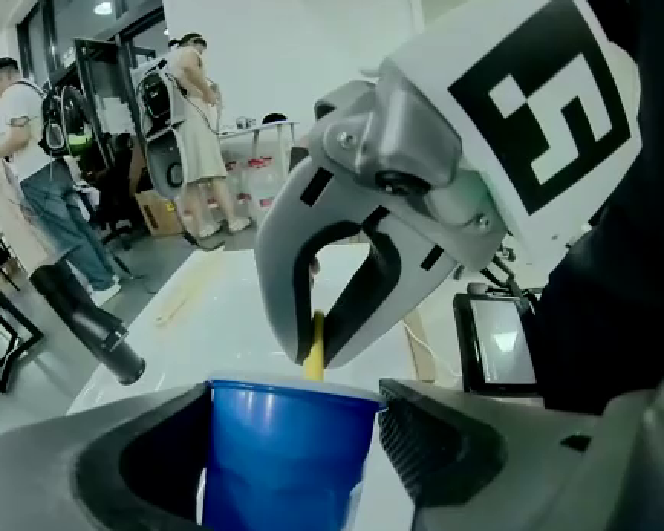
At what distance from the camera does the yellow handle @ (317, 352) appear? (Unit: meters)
Relative to the camera, the yellow handle @ (317, 352) sits at a depth of 0.133 meters.

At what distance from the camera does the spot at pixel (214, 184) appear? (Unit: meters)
Relative to the camera, the spot at pixel (214, 184) sits at a depth of 1.591 meters.

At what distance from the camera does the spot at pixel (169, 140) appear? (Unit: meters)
Relative to the camera, the spot at pixel (169, 140) sits at a depth of 1.235 meters.

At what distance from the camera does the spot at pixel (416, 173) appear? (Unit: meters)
Relative to the camera, the spot at pixel (416, 173) sits at a depth of 0.075 meters.

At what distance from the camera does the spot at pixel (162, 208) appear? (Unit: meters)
Relative to the camera, the spot at pixel (162, 208) sits at a depth of 1.779 meters.

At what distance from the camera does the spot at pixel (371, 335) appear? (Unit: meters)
Relative to the camera, the spot at pixel (371, 335) sits at a depth of 0.135 meters.

